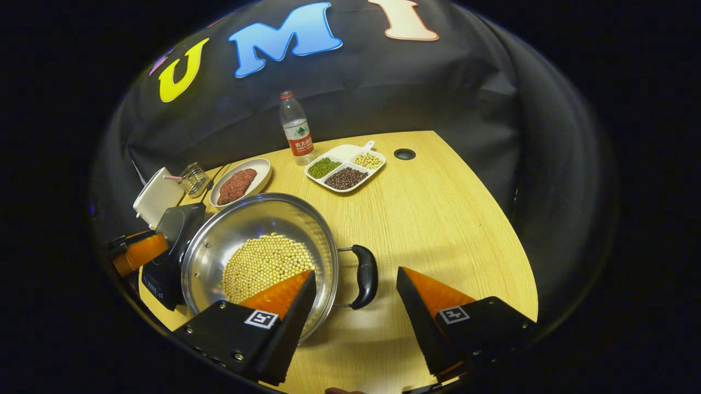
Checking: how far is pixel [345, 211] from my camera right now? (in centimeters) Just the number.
30.7
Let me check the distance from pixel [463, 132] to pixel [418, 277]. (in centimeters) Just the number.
55.8
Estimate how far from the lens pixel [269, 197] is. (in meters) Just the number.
0.258
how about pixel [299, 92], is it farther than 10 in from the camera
Yes.
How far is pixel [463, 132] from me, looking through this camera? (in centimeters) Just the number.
45.1
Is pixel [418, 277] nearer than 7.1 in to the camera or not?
Yes.
